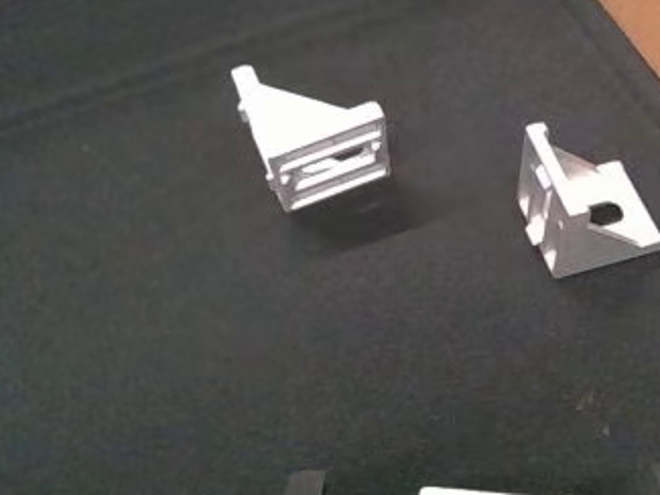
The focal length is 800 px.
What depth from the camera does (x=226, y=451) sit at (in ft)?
0.80

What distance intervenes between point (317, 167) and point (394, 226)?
0.03m

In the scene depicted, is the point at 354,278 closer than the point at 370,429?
No

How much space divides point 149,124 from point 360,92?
8.1 cm

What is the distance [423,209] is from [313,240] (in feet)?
0.13

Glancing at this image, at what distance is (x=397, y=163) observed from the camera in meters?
0.29

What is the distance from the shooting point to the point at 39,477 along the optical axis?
0.810 ft

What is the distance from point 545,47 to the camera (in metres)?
0.31

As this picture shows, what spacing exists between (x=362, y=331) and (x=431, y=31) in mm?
135

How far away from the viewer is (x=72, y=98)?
0.32m

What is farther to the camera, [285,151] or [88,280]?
[88,280]

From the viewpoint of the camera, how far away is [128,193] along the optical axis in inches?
11.61

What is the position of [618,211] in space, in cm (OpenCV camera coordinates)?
(9.9, -1.2, 26.5)

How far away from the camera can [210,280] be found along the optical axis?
27.3 centimetres

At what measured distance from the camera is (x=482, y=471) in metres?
0.23

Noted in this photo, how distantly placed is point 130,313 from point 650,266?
17.2 cm

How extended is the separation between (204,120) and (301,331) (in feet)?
0.32

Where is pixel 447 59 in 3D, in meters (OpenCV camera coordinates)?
(0.047, -0.075, 0.313)

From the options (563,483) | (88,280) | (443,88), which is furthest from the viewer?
(443,88)

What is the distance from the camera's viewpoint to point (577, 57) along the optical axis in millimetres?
307

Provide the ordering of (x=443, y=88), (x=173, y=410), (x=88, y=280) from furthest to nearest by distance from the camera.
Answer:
(x=443, y=88) → (x=88, y=280) → (x=173, y=410)

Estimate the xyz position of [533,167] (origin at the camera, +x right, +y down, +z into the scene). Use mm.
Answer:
(66, -26, 252)

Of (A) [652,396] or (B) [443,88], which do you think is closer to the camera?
(A) [652,396]
